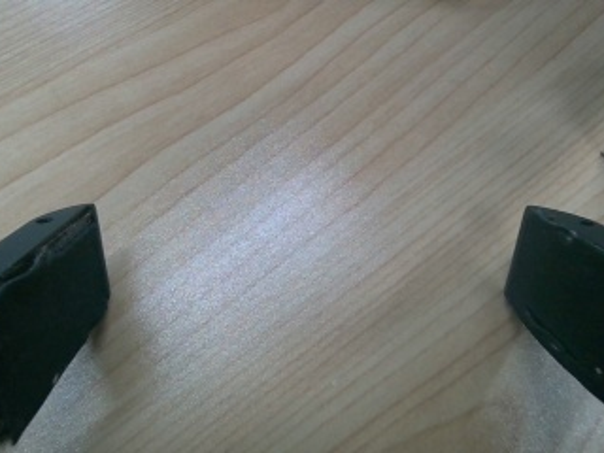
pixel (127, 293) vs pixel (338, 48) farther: pixel (338, 48)
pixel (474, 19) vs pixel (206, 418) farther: pixel (474, 19)
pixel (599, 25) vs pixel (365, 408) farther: pixel (599, 25)
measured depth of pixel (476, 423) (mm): 91
